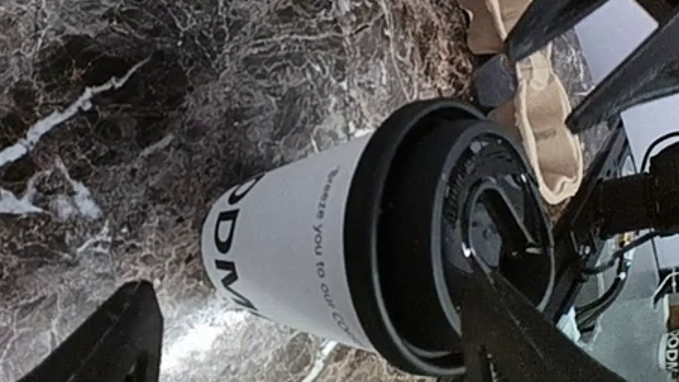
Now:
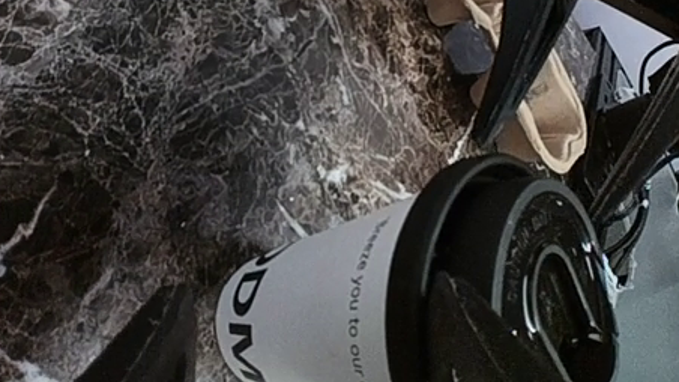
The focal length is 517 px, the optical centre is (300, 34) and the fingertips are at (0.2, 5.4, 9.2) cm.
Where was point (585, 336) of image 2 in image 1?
[523, 250]
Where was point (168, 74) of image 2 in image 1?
[254, 9]
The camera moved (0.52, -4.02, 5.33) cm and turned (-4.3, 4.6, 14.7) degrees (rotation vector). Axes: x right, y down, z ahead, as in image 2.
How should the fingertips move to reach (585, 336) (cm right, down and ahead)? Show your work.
In image 1: (523, 250)
Lens distortion: too large to triangulate
Estimated depth: about 10.7 cm
Right of the camera: about 7.6 cm
Down from the camera: about 8.1 cm
Offset = (right, down, depth) - fingertips = (7.6, 8.1, 10.7) - (0.2, 5.4, 9.2) = (7.4, 2.7, 1.5) cm
Between the fingers? no
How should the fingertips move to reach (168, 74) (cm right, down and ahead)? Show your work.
In image 1: (254, 9)
Lens distortion: small
With the camera's turn undone = (254, 9) rotated by (4.3, -4.6, -14.7) degrees = (202, -12)
Shift in y = -12 - 74 = -86 px
Pixels from centre = -12 - 34 = -46 px
Depth = (focal length * move down - pixels from centre * move ahead) / shift = (517 * (-4.02) - (-46) * 5.33) / (-86) = (-2078.34 - (-245.18)) / (-86) = -1833.16 / (-86) = 21.3 cm
Right of the camera = (x - centre x) * depth / focal length = (168 - 300) * 21.3 / 517 = -5.4 cm
Down from the camera = (y - centre y) * depth / focal length = (74 - 34) * 21.3 / 517 = 1.6 cm
Offset = (right, down, depth) - fingertips = (-5.4, 1.6, 21.3) - (0.2, 5.4, 9.2) = (-5.6, -3.8, 12.1) cm
Between the fingers? no
